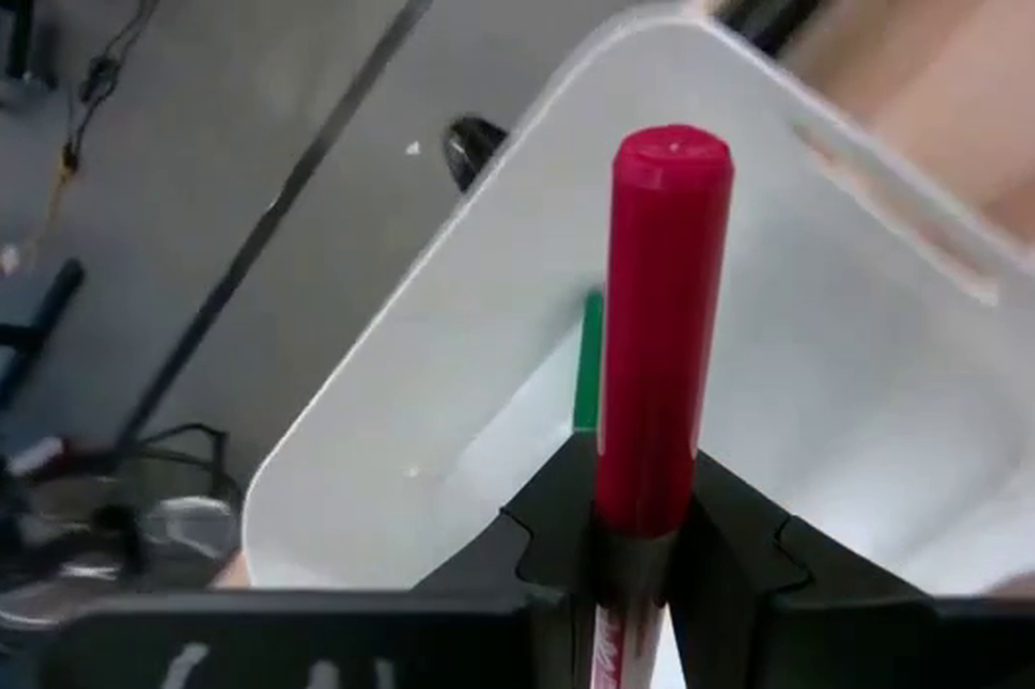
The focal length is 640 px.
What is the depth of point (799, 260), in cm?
19.4
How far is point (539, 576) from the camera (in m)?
0.06
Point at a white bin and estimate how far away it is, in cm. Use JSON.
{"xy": [440, 412], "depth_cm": 21.6}
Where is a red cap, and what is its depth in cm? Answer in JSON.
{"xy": [637, 512], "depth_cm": 7.4}
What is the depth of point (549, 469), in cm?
8.9
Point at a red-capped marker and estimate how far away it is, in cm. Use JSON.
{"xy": [666, 293], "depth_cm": 5.5}
